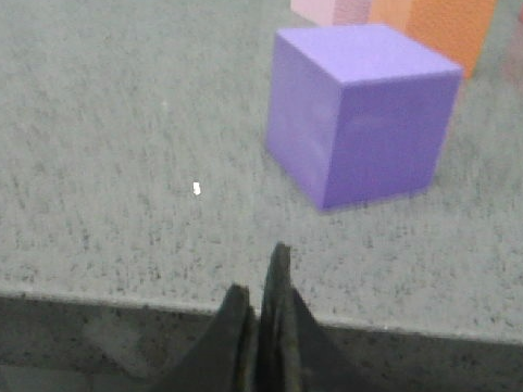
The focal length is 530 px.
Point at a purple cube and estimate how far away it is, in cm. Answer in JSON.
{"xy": [360, 112], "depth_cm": 20.9}
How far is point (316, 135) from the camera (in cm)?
22.3
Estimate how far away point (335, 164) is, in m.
0.22
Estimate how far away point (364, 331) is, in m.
0.18
